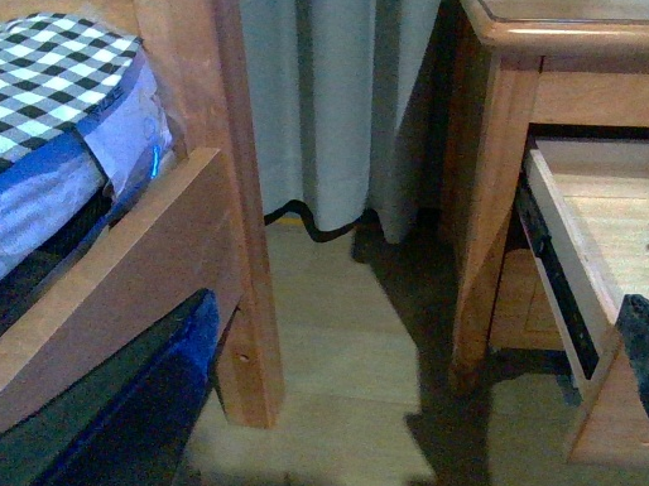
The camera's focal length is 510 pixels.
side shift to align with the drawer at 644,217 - 8.1 in right
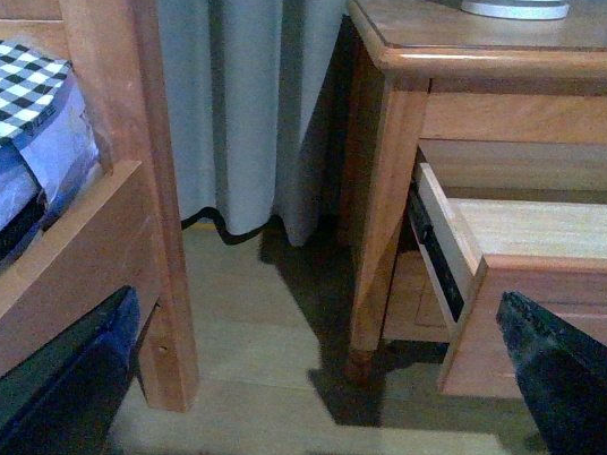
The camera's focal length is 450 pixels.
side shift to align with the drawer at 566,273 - 6.3 in right
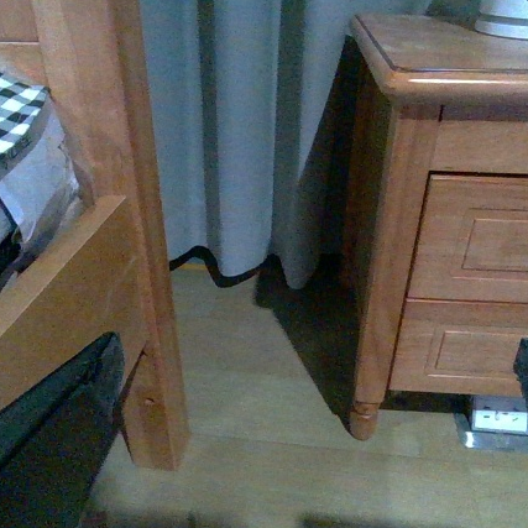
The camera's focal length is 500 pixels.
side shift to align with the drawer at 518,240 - 9.0 in right
